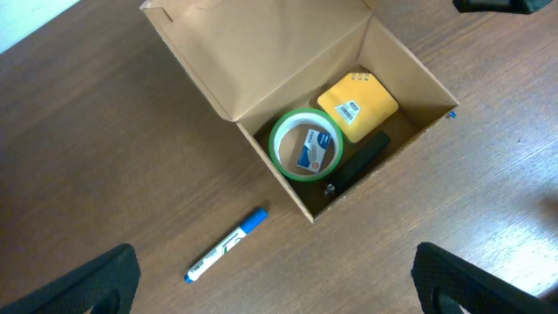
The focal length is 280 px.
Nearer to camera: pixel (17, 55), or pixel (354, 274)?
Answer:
pixel (354, 274)
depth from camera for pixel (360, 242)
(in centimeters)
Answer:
36.7
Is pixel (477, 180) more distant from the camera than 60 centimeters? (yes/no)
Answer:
no
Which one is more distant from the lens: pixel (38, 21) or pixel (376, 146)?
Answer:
pixel (38, 21)
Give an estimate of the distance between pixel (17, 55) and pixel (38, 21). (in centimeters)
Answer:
6.8
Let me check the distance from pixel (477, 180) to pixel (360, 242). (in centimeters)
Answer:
17.0
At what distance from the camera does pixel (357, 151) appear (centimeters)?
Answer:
37.8
